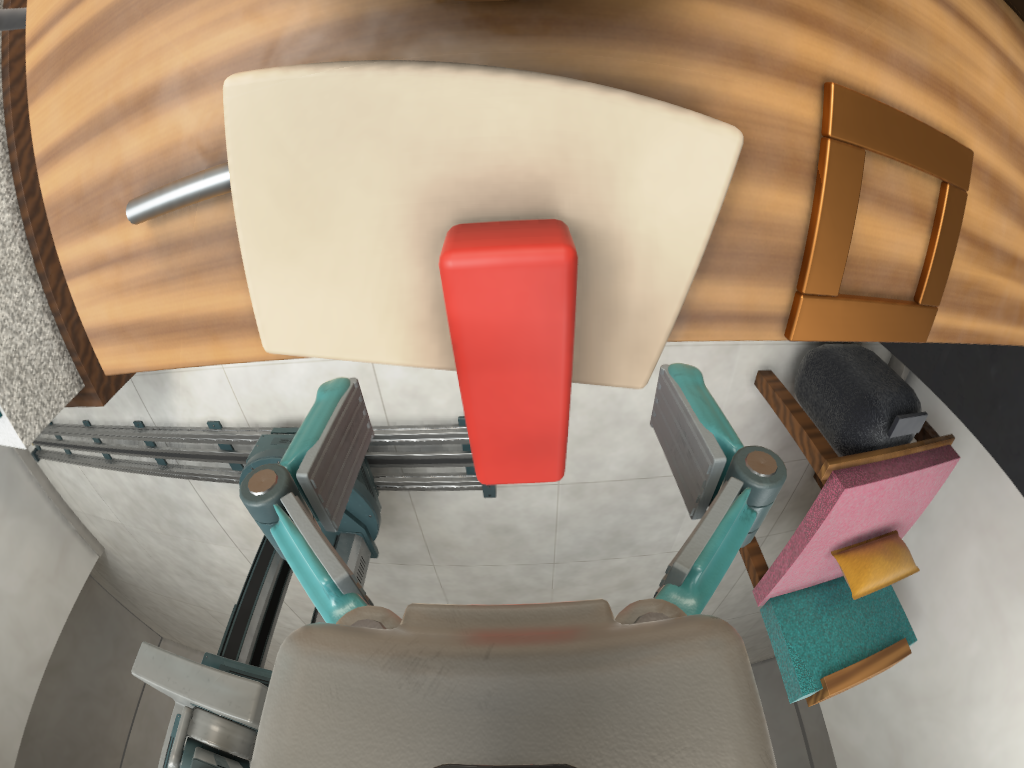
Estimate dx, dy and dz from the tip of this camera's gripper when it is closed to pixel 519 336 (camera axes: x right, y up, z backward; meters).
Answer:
(0.004, 0.023, -0.025)

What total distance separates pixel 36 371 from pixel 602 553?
77.34 inches

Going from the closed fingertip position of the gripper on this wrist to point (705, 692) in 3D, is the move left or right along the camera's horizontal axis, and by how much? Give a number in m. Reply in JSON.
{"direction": "right", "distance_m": 0.025}

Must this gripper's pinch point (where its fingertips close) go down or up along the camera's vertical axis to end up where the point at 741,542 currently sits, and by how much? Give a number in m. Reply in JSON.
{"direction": "down", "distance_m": 0.030}

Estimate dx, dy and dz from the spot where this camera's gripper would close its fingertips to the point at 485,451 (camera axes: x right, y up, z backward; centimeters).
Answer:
(-1.2, -2.8, -7.3)

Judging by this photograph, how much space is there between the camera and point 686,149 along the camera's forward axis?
14.1 centimetres

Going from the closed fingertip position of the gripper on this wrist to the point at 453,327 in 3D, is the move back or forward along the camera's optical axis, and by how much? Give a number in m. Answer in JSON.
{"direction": "forward", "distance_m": 0.023}

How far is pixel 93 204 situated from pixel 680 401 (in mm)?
338

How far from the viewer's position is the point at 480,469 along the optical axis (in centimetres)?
22.1

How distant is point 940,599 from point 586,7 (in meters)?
1.738

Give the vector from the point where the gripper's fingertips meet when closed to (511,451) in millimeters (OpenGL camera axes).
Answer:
(1, -28, -73)

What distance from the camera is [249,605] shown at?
0.860 m

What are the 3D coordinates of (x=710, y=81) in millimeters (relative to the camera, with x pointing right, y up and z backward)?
(91, 138, -144)

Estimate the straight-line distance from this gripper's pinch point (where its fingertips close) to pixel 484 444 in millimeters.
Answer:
74

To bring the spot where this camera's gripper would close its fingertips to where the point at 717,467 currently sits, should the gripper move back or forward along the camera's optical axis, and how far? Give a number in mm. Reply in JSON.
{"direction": "back", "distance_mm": 43}

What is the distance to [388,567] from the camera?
1.650m

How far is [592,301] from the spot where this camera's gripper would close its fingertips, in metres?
0.080

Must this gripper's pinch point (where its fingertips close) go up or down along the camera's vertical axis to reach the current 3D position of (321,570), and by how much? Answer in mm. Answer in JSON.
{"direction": "down", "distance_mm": 32}

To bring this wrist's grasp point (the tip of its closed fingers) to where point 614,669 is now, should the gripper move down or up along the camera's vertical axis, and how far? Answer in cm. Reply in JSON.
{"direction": "down", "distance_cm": 3.1}

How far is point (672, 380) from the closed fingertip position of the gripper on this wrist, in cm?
5.2
